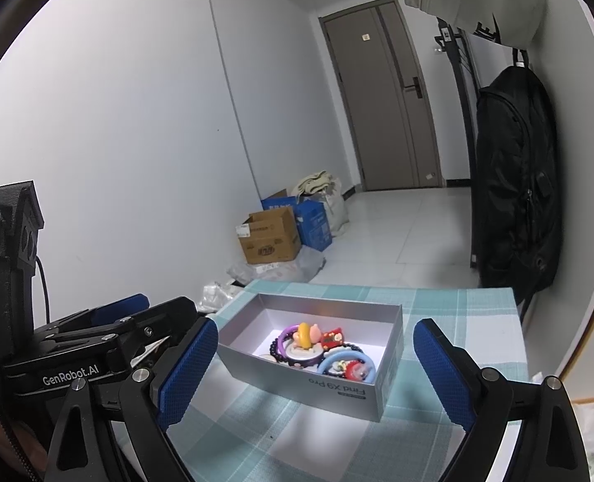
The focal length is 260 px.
### Order the grey open box located at (343, 395) and point (465, 231) by distance to the camera: which is closest?
The grey open box located at (343, 395)

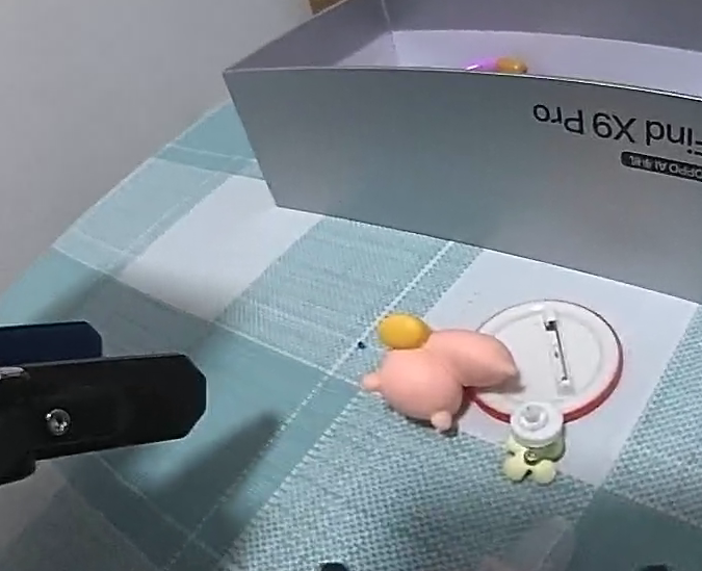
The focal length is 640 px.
### Order the tiny pale green-and-white charm located at (534, 442) and point (178, 525) by distance to the camera: which is closest?
The tiny pale green-and-white charm located at (534, 442)

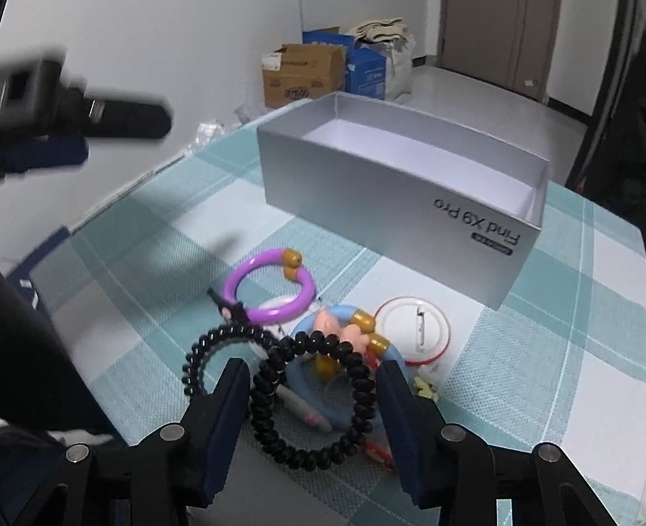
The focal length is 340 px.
### Order point (591, 209) and the white round badge located at (415, 332) by distance to the camera: which is closest?
The white round badge located at (415, 332)

